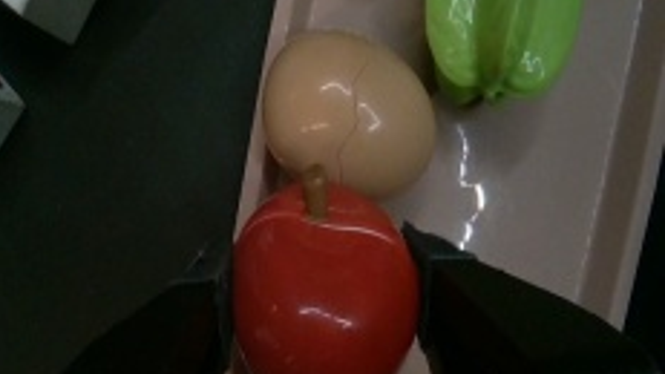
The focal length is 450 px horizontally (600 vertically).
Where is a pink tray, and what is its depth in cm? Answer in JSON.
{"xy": [568, 182], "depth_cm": 17.7}
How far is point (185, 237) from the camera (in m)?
0.18
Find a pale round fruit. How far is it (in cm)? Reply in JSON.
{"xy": [355, 107], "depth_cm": 13.7}
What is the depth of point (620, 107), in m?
0.18
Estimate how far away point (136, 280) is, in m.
0.18
